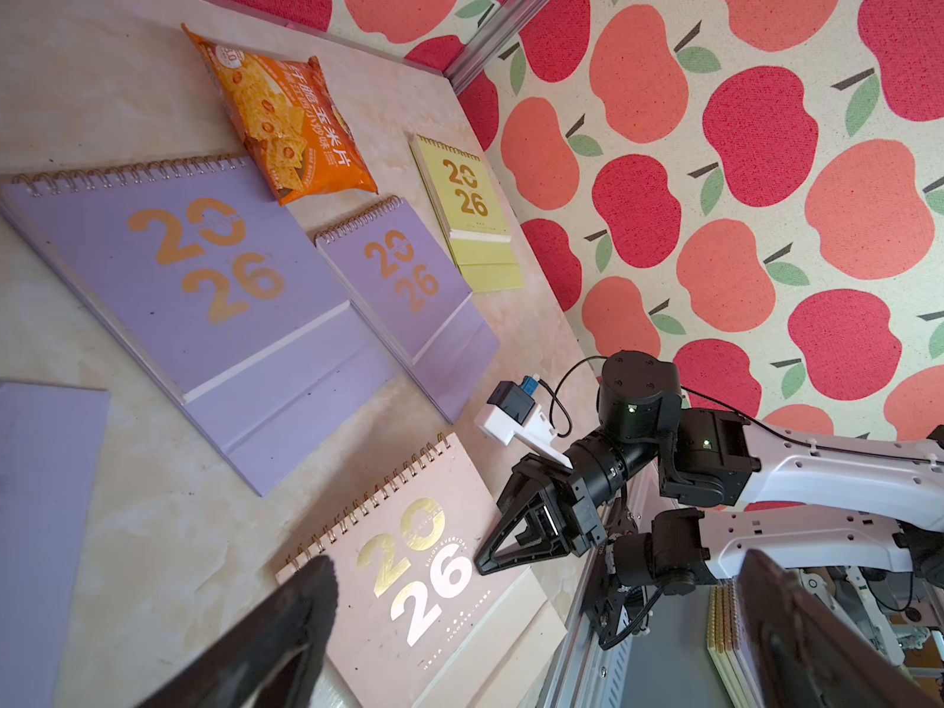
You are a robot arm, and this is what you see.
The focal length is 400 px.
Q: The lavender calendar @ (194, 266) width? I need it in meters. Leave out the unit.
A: 0.156
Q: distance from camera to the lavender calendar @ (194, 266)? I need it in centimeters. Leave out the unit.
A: 28.3
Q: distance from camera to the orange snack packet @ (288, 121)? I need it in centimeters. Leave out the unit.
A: 34.0
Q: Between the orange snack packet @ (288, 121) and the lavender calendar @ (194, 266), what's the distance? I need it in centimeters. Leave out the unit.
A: 14.3
